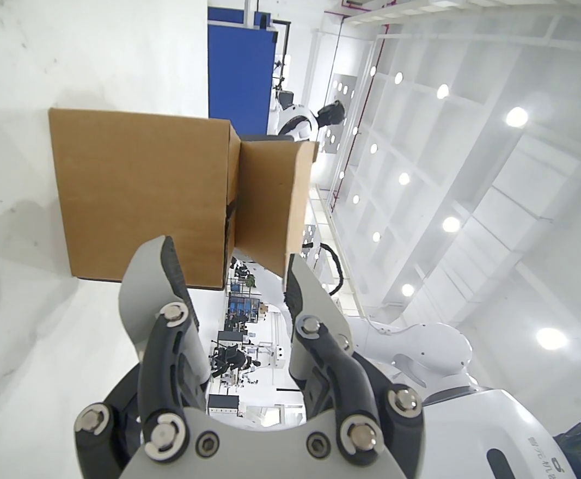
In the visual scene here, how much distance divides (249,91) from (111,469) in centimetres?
105.4

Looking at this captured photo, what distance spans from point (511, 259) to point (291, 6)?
6.921 m

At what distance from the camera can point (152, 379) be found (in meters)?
0.064

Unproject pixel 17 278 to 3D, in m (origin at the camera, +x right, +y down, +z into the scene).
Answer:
(-0.108, 0.015, 0.088)

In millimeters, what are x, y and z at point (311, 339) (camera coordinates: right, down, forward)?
(7, 33, 85)

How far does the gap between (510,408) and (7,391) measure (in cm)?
60.1

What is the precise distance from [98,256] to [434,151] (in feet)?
21.050

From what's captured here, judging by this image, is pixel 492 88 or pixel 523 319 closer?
pixel 523 319

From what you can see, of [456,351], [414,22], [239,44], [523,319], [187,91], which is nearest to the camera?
[187,91]

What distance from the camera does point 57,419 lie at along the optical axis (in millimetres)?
107

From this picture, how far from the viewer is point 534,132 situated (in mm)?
4039

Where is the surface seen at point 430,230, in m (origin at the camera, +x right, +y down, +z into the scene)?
(2.856, -0.175, 5.590)

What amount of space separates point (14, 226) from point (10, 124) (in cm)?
3.8

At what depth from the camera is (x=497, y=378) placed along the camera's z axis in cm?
411.9

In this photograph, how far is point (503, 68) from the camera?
4.355 metres

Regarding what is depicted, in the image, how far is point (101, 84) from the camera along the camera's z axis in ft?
0.464

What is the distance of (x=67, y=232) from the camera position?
11.5 centimetres

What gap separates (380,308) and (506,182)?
3.936m

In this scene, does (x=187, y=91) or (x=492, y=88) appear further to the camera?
(x=492, y=88)

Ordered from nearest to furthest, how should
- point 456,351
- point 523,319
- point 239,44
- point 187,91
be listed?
point 187,91
point 456,351
point 239,44
point 523,319

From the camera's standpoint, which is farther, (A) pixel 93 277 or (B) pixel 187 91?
(B) pixel 187 91

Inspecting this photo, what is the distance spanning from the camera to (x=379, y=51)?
7.111m

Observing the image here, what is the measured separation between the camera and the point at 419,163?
5.718 metres
